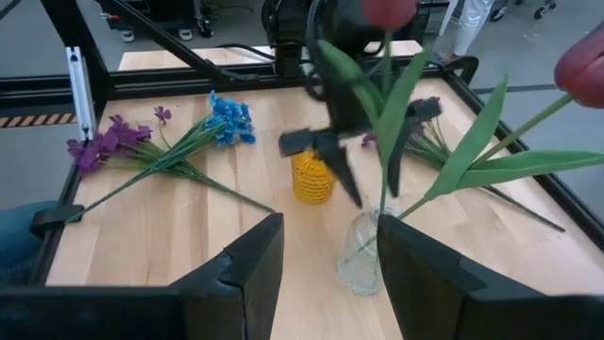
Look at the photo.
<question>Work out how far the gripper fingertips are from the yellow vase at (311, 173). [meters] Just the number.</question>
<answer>0.285</answer>
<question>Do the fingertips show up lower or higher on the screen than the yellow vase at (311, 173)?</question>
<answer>lower</answer>
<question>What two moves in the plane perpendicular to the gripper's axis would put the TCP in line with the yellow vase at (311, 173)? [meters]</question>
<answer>0.001 to the left, 0.084 down</answer>
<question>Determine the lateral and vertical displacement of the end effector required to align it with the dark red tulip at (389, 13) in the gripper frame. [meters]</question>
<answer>0.059 to the right, 0.090 up</answer>
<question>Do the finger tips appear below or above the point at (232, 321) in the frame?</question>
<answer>above</answer>
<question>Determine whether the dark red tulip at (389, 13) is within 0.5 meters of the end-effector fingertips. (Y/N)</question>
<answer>Y</answer>
